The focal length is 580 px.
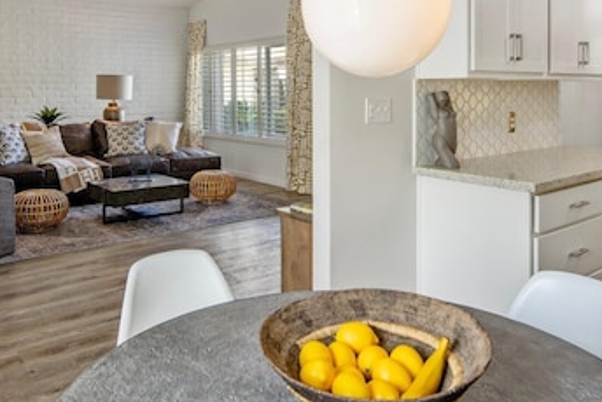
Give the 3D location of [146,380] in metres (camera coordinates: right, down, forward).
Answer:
(-0.29, 0.34, 1.15)

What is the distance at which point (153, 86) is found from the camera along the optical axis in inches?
345

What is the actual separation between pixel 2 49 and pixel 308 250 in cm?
627

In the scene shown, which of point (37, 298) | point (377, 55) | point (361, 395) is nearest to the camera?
point (361, 395)

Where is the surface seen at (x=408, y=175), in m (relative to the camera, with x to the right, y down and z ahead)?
(0.53, -0.13, 2.85)

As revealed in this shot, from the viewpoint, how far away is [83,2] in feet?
26.0

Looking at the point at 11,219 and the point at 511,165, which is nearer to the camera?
the point at 511,165

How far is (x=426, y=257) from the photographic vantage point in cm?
294

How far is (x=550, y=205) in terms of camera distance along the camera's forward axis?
2556 millimetres

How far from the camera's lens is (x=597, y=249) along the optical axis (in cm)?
290

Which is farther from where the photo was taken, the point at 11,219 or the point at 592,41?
the point at 11,219

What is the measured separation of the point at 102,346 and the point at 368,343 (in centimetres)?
217

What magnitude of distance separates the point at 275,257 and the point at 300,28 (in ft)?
10.9

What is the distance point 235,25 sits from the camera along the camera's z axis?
8.01 metres

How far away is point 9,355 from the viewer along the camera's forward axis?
9.24ft

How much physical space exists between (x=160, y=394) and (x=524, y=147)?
3.05 m

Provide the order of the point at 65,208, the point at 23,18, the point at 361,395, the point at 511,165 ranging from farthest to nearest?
1. the point at 23,18
2. the point at 65,208
3. the point at 511,165
4. the point at 361,395

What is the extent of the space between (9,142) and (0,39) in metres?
2.10

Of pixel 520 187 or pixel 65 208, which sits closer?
pixel 520 187

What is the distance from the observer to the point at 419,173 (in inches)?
112

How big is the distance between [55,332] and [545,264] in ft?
7.93

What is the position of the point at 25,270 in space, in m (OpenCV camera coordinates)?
(-1.91, 0.47, 4.11)

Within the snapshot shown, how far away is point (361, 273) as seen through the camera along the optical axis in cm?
268
